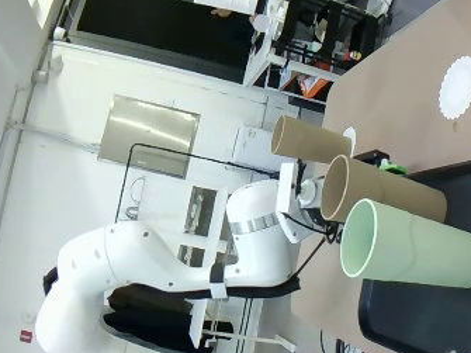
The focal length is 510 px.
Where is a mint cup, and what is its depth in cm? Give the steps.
Location: (390, 245)
Edge pixels: (403, 282), (425, 218)
Size in pixels = sqrt((425 - 403)^2 + (282 - 218)^2) = 68 px
Actual size ≈ 7.4 cm
Distance from the camera = focal length * actual size / size in pixels = 510 * 7.4 / 68 = 55.5 cm
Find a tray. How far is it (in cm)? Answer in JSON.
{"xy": [423, 322], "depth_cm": 66.4}
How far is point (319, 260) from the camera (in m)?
1.104
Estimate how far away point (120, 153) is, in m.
4.279
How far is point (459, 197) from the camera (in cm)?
64.3
